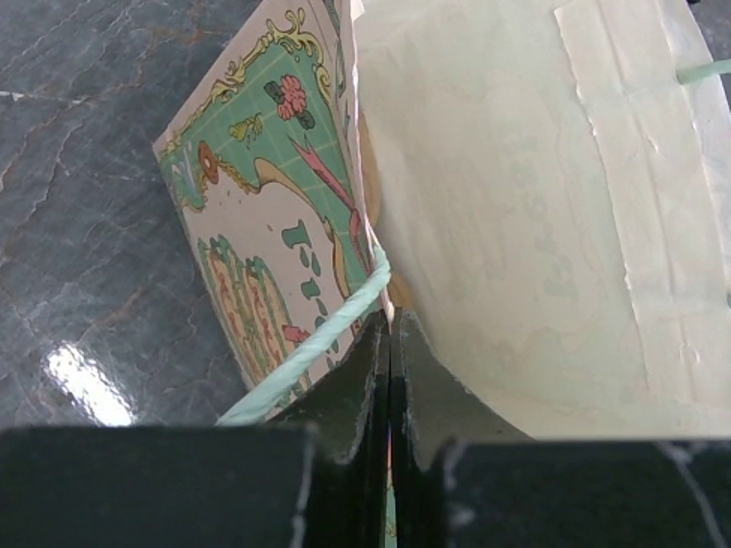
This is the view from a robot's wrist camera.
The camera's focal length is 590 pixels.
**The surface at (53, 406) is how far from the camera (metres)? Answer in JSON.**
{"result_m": 0.353}

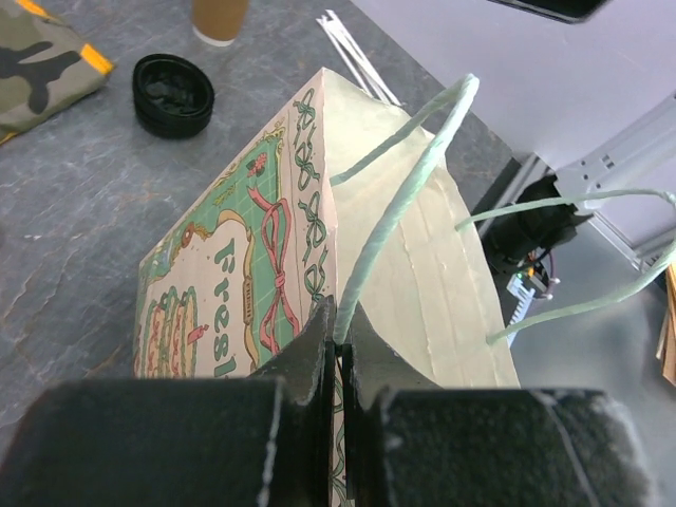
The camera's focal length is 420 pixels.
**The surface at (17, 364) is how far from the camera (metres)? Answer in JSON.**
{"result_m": 0.337}

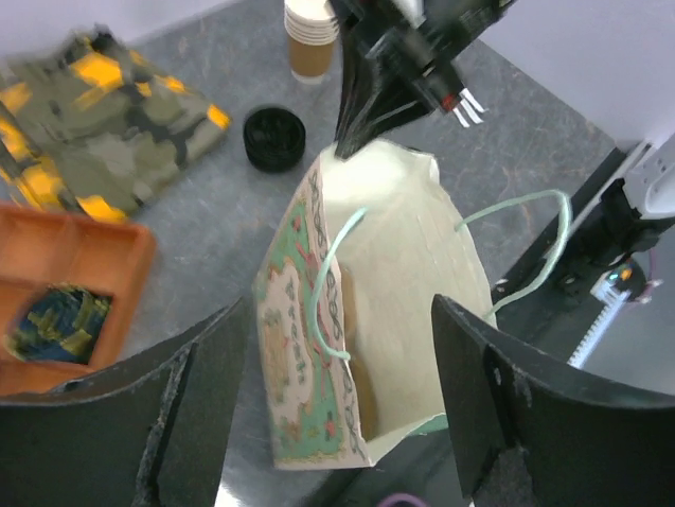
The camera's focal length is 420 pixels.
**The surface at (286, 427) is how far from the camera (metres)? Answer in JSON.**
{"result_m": 0.378}

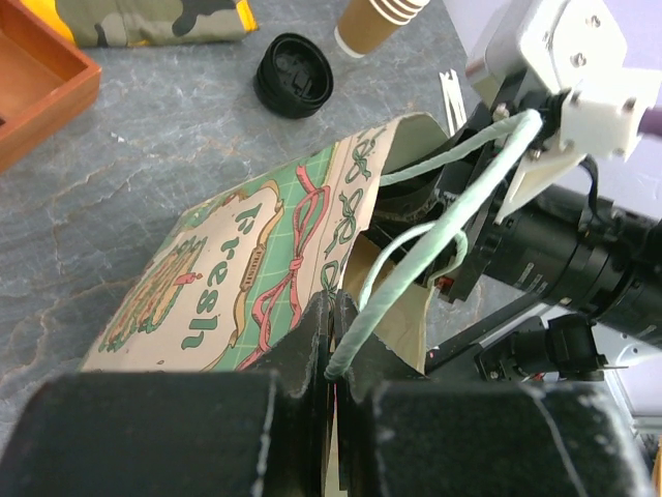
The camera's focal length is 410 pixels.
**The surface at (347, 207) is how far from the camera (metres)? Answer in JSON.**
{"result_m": 0.164}

